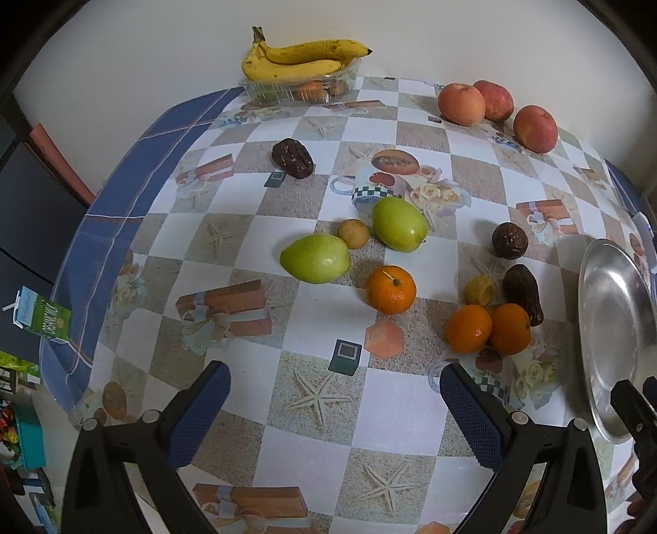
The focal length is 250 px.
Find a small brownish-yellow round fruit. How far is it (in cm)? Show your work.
Location: (352, 230)
Edges: (342, 222), (364, 244)
Size in the image = √((364 - 342)² + (244 - 222)²) = 31 px
Actual size ≈ 2.6 cm
Distance from the camera = focal length · actual size / size in the image = 250 · 2.6 / 31 = 21.0 cm
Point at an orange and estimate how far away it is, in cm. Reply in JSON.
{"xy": [468, 329], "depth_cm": 15.5}
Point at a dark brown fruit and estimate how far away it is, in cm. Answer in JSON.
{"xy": [521, 288], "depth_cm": 16.5}
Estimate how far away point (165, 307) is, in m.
0.216
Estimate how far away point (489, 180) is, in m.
0.233
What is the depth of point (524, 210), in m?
0.216
